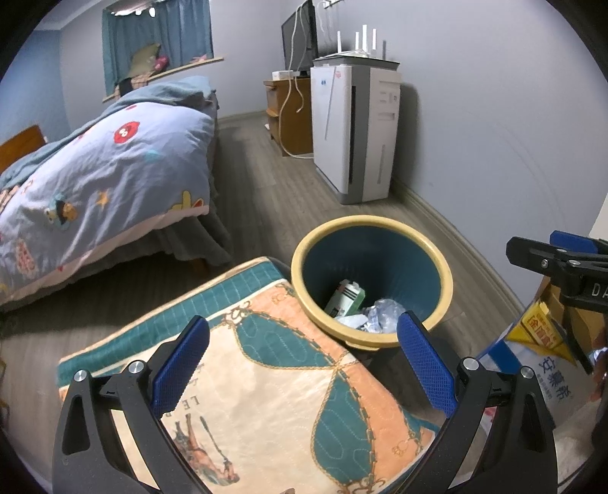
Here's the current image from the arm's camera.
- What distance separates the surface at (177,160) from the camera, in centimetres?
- around 39.1 centimetres
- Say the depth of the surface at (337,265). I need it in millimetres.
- around 473 millimetres
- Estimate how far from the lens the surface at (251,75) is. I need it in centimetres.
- around 219.1 centimetres
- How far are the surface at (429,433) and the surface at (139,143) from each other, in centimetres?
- around 70.3 centimetres
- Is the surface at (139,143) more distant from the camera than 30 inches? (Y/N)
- N
